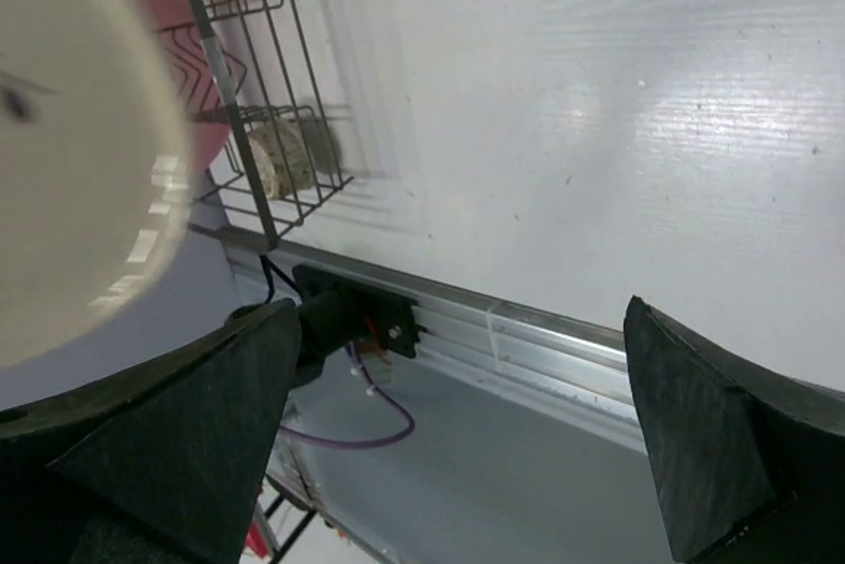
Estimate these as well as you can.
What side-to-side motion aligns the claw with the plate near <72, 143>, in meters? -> Left by 0.115m.
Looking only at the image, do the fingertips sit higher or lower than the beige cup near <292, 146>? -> Lower.
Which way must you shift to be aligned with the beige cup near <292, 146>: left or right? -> Left.
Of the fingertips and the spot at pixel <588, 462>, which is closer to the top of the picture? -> The fingertips.
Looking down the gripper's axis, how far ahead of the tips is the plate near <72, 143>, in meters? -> 0.048m.
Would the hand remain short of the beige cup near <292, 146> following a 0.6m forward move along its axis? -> No.
